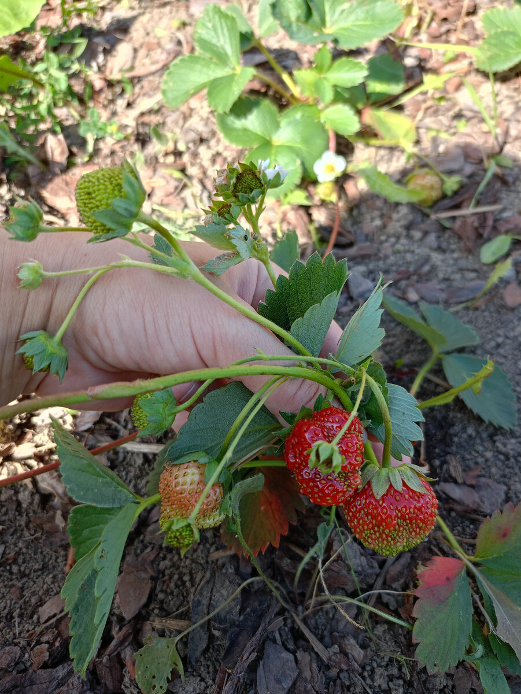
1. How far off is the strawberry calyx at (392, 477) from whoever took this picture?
about 24.2 cm
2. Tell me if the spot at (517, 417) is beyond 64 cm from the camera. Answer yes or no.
no
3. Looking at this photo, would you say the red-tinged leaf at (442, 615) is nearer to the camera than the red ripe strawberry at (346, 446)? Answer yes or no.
no
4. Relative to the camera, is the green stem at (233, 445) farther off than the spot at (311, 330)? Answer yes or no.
no
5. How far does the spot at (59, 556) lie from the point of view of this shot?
about 32.8 cm
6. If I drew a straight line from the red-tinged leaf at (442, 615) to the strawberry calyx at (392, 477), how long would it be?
about 7.7 cm
